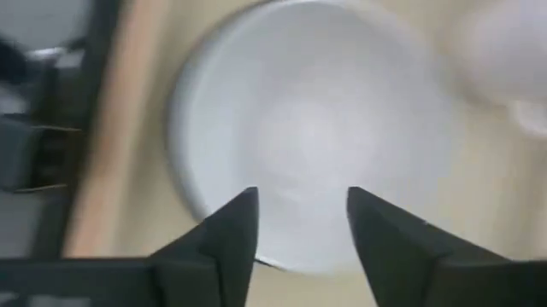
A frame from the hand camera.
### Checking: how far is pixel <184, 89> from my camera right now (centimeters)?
21.0 cm

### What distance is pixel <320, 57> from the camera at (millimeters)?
219 mm

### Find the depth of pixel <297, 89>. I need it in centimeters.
21.8 cm

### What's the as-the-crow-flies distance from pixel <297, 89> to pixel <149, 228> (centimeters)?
16.0 cm

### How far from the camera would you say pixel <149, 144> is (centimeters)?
21.1 cm

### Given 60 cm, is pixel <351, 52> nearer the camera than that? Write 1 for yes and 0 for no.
1

